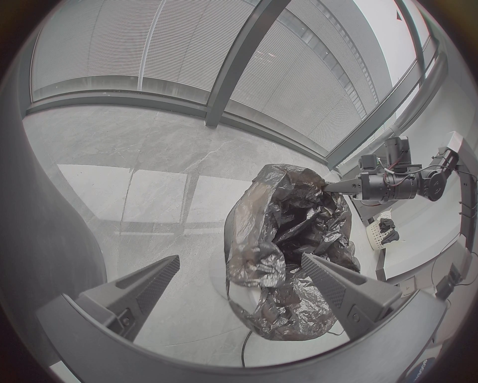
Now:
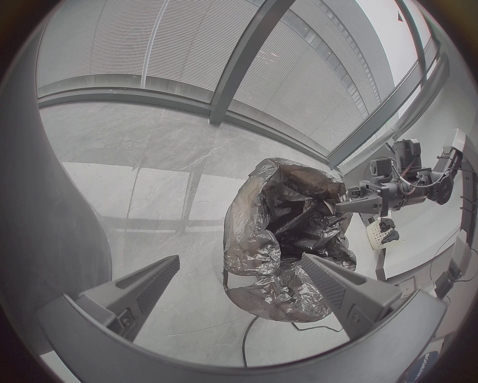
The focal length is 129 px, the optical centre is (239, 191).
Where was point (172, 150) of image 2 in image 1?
[167, 155]
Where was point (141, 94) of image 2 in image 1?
[136, 97]
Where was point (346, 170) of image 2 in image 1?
[345, 171]
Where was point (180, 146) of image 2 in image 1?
[175, 150]
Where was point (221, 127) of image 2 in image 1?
[218, 129]
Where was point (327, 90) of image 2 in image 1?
[325, 90]
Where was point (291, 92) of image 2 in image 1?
[289, 92]
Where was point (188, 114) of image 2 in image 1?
[184, 116]
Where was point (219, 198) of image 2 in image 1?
[215, 205]
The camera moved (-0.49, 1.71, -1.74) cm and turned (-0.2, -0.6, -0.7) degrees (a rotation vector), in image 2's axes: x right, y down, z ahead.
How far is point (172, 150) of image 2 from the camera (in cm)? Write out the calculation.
In image 1: (167, 155)
Lens distortion: too large to triangulate
Depth by eye ≈ 44.4 cm
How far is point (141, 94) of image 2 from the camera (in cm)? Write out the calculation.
In image 1: (136, 97)
Lens distortion: too large to triangulate
Depth by eye ≈ 47.2 cm
